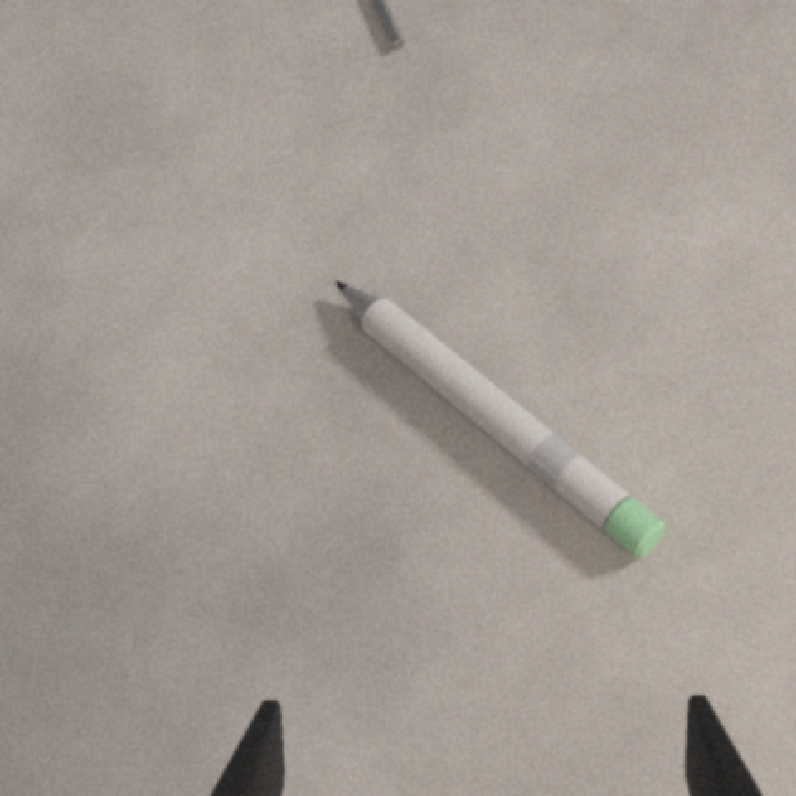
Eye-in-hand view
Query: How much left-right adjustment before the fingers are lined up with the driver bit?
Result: Around 2.5 cm to the left.
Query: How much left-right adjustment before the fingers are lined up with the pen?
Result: Around 0.6 cm to the right.
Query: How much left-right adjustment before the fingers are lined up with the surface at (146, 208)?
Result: Around 9.4 cm to the left.
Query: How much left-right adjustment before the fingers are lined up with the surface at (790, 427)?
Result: Around 6.8 cm to the right.
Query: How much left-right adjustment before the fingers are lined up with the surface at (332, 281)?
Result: Around 3.9 cm to the left.
